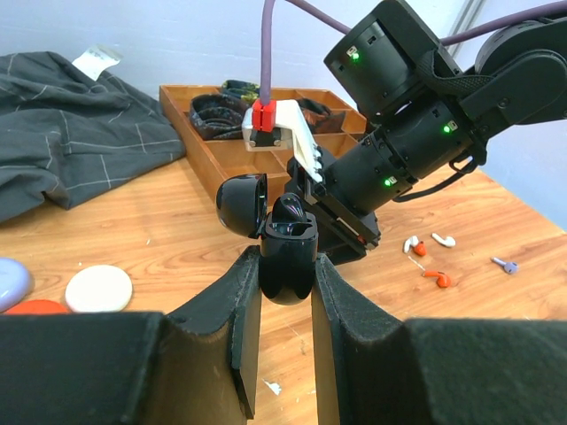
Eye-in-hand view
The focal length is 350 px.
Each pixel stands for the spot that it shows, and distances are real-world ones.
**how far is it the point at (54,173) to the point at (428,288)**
about 42.6 centimetres

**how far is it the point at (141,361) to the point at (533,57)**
about 25.2 centimetres

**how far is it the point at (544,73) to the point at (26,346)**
about 26.2 centimetres

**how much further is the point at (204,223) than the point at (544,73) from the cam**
about 19.7 centimetres

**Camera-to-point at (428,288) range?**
about 41.2 centimetres

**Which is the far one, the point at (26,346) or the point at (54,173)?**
the point at (54,173)

